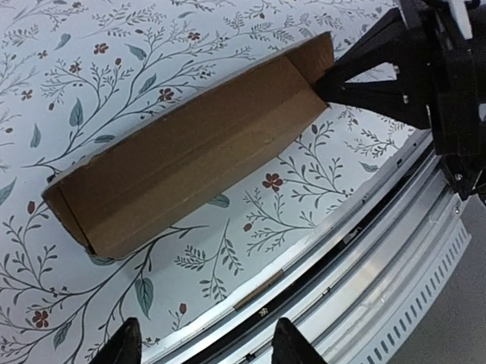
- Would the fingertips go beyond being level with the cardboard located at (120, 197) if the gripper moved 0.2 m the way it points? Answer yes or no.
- Yes
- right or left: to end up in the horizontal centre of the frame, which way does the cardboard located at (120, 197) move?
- Right
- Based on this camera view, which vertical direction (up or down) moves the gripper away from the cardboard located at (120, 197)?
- Down
